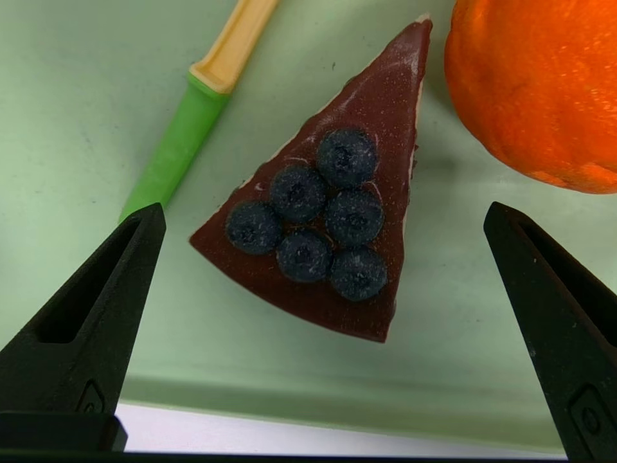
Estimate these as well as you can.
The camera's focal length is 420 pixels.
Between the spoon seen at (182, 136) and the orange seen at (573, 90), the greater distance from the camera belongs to the spoon.
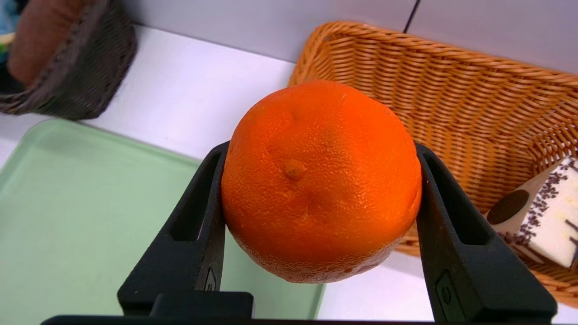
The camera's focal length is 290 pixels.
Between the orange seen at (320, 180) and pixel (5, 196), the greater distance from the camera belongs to pixel (5, 196).
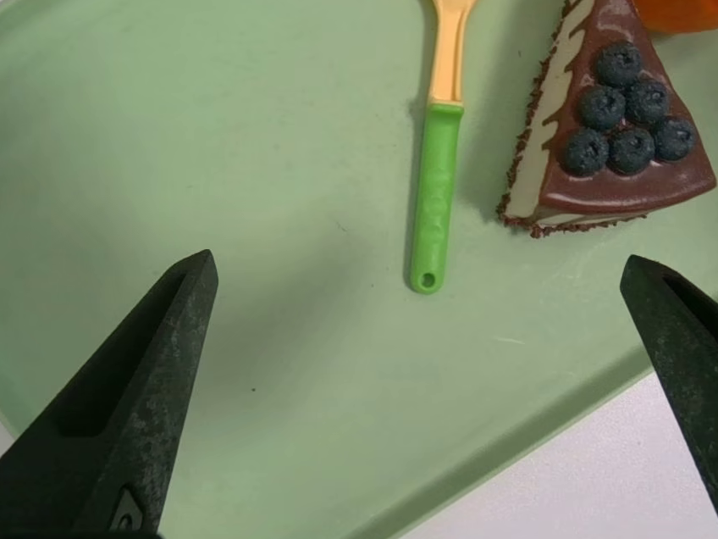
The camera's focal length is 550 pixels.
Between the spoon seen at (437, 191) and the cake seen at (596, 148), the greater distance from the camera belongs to the spoon.
